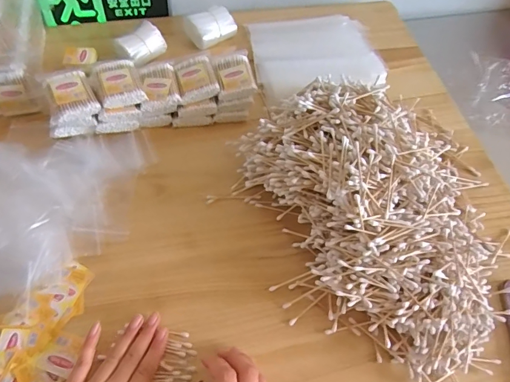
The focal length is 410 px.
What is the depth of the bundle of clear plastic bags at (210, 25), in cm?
70.5
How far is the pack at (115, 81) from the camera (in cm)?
57.7
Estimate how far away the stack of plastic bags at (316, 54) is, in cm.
70.5
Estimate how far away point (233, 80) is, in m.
0.603
